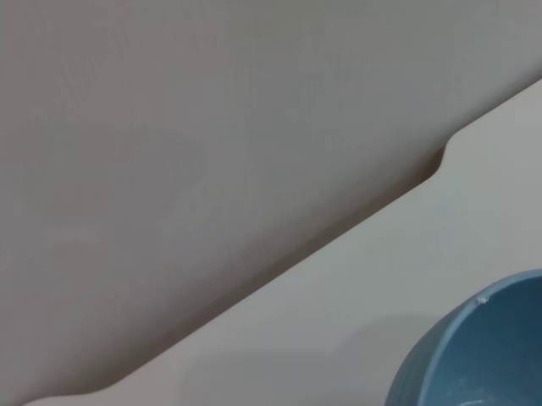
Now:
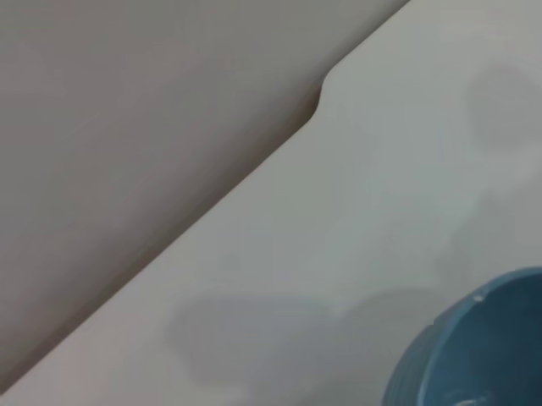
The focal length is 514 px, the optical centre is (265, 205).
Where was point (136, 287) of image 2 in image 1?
[254, 302]
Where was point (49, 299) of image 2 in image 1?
[172, 298]
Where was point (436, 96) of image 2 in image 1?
out of view
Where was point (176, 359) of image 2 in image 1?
[288, 378]
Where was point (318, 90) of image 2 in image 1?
[440, 150]
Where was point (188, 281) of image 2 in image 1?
[304, 305]
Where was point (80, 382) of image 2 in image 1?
[194, 382]
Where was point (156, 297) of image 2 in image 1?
[272, 314]
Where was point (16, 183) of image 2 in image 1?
[185, 182]
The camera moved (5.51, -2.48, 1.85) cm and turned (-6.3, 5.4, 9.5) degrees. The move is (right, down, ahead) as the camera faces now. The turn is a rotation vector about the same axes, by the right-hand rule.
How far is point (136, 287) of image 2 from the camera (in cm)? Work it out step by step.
In image 1: (254, 302)
Lens distortion: small
Without the rotation = (254, 302) rotated by (6.3, -5.4, -9.5) degrees = (217, 249)
Disparity in x = 217 − 136 = 81 px
Pixels from centre = 217 − 265 = -48 px
Depth = (focal length × move right − pixels from centre × move ahead) ÷ disparity = (514 × 5.51 − (-48) × 1.85) ÷ 81 = (2832.14 − (-88.8)) ÷ 81 = 2920.94 ÷ 81 = 36.1 cm
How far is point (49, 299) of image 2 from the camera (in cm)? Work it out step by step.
In image 1: (172, 298)
Lens distortion: small
Without the rotation = (172, 298) rotated by (6.3, -5.4, -9.5) degrees = (135, 260)
Disparity in x = 135 − 49 = 86 px
Pixels from centre = 135 − 265 = -130 px
Depth = (focal length × move right − pixels from centre × move ahead) ÷ disparity = (514 × 5.51 − (-130) × 1.85) ÷ 86 = (2832.14 − (-240.5)) ÷ 86 = 3072.64 ÷ 86 = 35.7 cm
